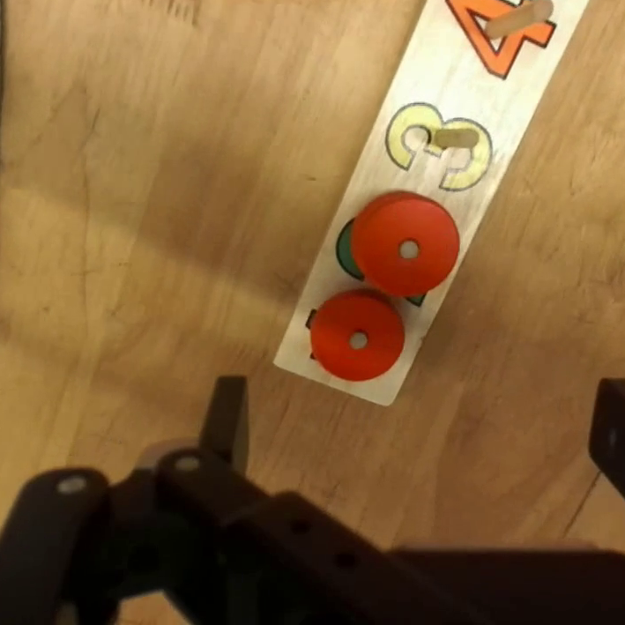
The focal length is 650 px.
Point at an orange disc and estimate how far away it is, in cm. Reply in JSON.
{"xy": [338, 356], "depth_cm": 25.2}
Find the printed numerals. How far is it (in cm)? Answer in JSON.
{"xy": [497, 63], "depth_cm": 23.4}
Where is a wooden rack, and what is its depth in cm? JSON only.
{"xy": [298, 354], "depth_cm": 26.8}
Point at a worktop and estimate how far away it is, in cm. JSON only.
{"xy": [474, 467], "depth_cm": 29.2}
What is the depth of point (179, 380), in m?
0.276
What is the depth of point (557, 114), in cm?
25.1
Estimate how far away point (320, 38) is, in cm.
24.1
